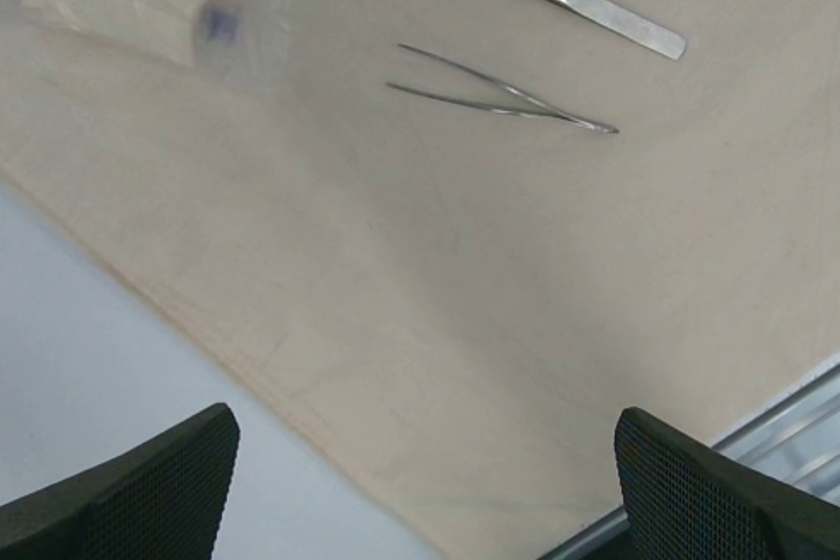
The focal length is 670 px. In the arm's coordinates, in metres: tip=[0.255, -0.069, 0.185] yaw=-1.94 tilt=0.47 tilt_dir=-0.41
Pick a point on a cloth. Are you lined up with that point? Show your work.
Cloth: pixel (446, 285)
Going straight down, the gripper lands at: (420, 227)
Offset right in the picture ≈ 0.012 m
Offset up in the picture ≈ -0.029 m
Picture right, in the arm's axes = (cos(yaw), sin(yaw)) = (cos(-1.94), sin(-1.94)) = (-0.361, -0.933)
Picture up, in the arm's axes = (-sin(yaw), cos(yaw)) = (0.933, -0.361)
Move = offset right · picture right + offset up · picture up = 0.012 · (-0.361, -0.933) + (-0.029) · (0.933, -0.361) = (-0.031, -0.001) m
New position = tip + move = (0.255, -0.069) + (-0.031, -0.001) = (0.224, -0.070) m
Distance to move = √((-0.031)² + (-0.001)²) = 0.031 m
Lined up (within 0.02 m)? 0.031 ≥ 0.02, so no
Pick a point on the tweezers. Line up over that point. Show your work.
Tweezers: pixel (545, 113)
Going straight down, the gripper lands at: (420, 227)
Offset right in the picture ≈ 0.055 m
Offset up in the picture ≈ 0.050 m
Picture right, in the arm's axes = (cos(yaw), sin(yaw)) = (cos(-1.94), sin(-1.94)) = (-0.361, -0.933)
Picture up, in the arm's axes = (-sin(yaw), cos(yaw)) = (0.933, -0.361)
Move = offset right · picture right + offset up · picture up = 0.055 · (-0.361, -0.933) + 0.050 · (0.933, -0.361) = (0.027, -0.069) m
New position = tip + move = (0.255, -0.069) + (0.027, -0.069) = (0.282, -0.138) m
Distance to move = √(0.027² + (-0.069)²) = 0.074 m
Lined up to begin with (within 0.02 m)? 0.074 ≥ 0.02, so no
